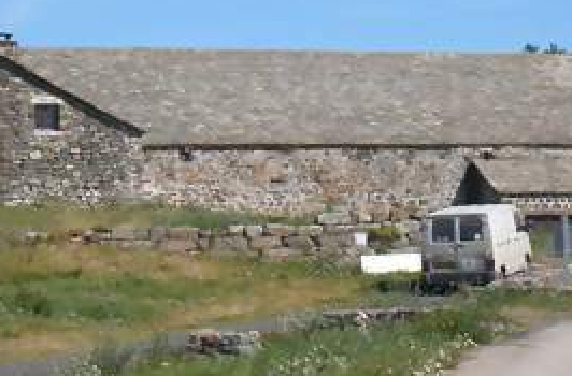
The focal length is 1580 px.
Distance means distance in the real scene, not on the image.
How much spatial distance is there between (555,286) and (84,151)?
19.4 meters

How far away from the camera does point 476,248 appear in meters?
33.3

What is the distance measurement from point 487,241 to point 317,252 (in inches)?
240

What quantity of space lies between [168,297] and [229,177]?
1760 centimetres

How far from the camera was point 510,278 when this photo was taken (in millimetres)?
33283

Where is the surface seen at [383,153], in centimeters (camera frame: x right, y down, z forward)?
(314, -110, 5052)

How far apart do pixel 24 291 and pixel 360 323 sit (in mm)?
6909

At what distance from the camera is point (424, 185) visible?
5086 centimetres

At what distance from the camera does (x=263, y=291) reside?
3425 cm

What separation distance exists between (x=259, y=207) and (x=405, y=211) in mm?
5030

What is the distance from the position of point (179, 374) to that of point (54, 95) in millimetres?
29316

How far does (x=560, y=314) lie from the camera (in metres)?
29.5

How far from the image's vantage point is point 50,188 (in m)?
47.8

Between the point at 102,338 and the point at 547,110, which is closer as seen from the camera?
the point at 102,338

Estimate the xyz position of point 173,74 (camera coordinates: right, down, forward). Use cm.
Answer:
(-387, -392, 5443)

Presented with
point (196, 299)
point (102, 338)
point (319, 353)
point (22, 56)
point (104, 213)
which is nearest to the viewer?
point (319, 353)

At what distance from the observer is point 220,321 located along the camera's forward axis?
2982cm

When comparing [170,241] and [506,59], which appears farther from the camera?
[506,59]

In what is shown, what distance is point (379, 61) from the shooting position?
190 ft

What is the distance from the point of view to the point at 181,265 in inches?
1394

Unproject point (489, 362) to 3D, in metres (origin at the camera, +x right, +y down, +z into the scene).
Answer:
(2.84, 2.43, 21.99)

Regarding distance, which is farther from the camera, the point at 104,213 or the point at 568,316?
the point at 104,213

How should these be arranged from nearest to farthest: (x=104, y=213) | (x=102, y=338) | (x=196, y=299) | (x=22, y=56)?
(x=102, y=338) → (x=196, y=299) → (x=104, y=213) → (x=22, y=56)
